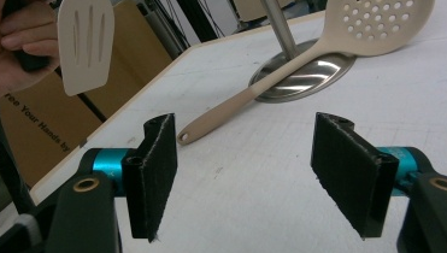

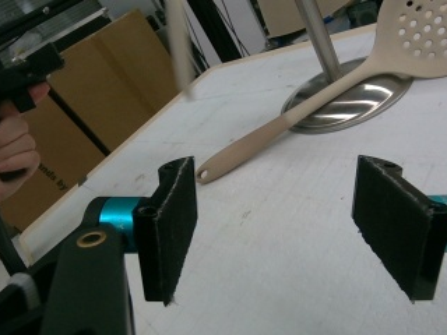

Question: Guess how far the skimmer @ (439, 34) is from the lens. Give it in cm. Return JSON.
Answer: {"result_cm": 25.9}

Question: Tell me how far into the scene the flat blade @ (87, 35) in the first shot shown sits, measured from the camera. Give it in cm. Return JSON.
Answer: {"result_cm": 18.6}

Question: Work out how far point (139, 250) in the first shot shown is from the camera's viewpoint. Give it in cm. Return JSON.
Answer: {"result_cm": 24.7}

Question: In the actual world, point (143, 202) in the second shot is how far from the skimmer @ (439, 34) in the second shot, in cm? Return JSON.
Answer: {"result_cm": 31.0}

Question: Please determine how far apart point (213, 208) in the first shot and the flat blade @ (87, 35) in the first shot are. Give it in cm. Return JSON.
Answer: {"result_cm": 17.6}

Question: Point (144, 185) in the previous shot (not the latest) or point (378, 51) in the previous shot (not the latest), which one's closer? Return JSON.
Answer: {"result": "point (144, 185) in the previous shot (not the latest)"}

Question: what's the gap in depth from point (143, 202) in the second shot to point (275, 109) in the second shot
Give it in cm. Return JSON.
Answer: {"result_cm": 31.0}

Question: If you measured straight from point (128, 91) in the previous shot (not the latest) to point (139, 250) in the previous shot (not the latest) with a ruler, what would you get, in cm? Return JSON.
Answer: {"result_cm": 193.2}

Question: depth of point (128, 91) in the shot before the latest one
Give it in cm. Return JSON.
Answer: {"result_cm": 201.8}

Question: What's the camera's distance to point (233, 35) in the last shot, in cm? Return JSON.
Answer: {"result_cm": 153.7}

